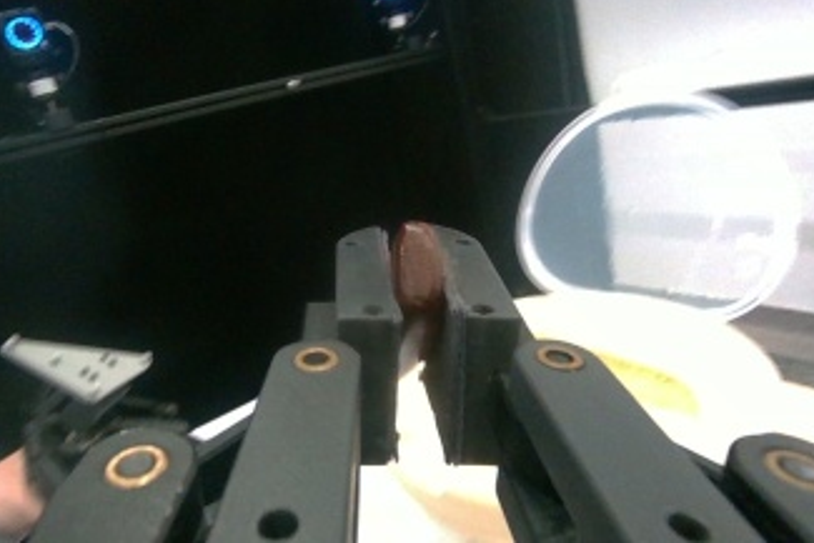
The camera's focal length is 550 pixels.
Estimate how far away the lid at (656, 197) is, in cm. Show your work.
True size ≈ 16.2 cm
Edge pixels: (528, 178), (798, 219)
Size in the image = √((798 − 528)² + (219 − 178)²) = 273 px
Distance from the camera = focal length × true size / size in the image = 550 × 16.2 / 273 = 32.6 cm
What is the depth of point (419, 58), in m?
1.48
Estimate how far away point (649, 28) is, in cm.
143.0
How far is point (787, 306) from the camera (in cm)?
163.8
